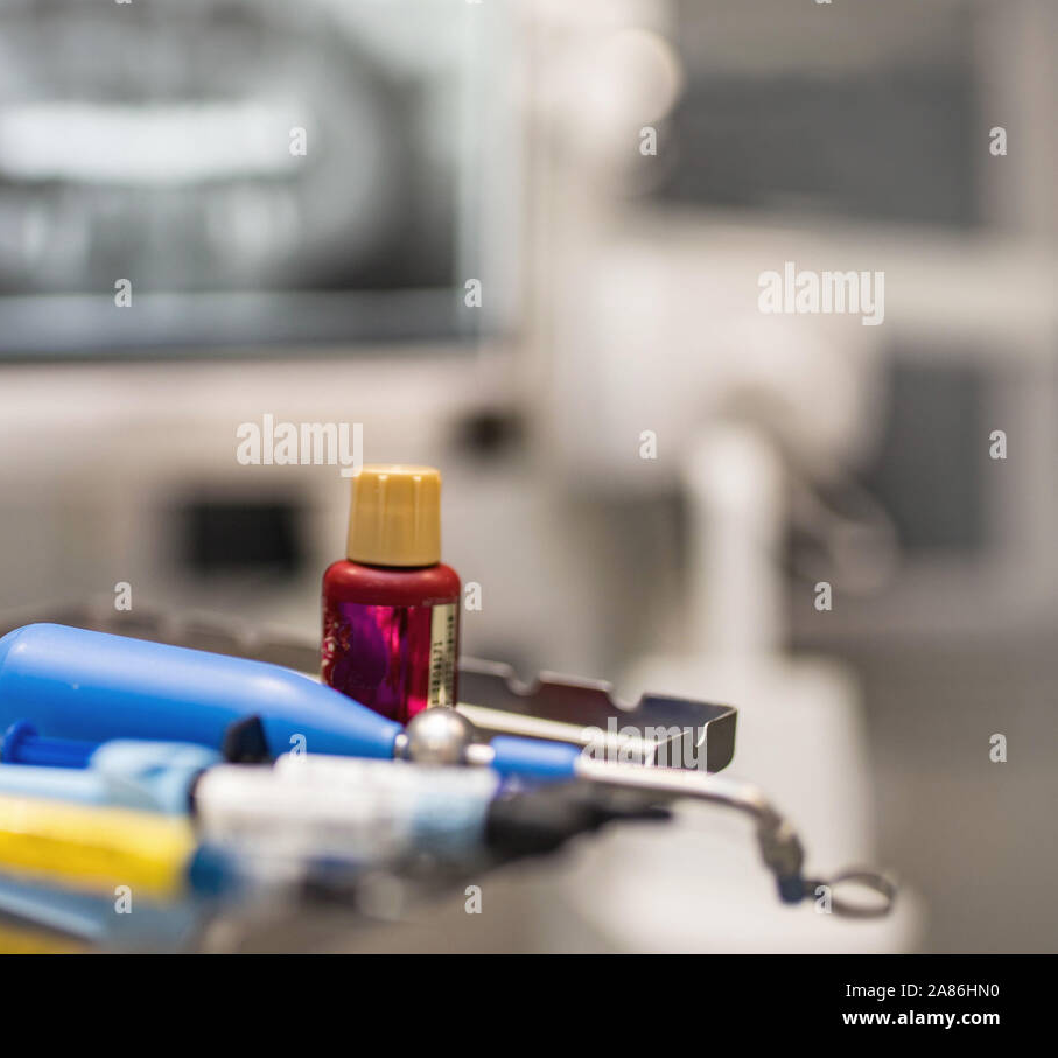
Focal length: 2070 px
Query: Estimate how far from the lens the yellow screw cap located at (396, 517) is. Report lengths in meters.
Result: 0.419
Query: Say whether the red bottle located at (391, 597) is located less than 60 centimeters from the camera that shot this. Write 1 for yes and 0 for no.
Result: 1
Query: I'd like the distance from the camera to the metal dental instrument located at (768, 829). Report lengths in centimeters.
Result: 35.6
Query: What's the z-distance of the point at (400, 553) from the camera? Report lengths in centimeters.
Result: 41.9
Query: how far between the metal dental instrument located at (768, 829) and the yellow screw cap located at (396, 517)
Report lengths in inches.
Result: 4.0
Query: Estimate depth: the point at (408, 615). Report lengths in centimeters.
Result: 41.1
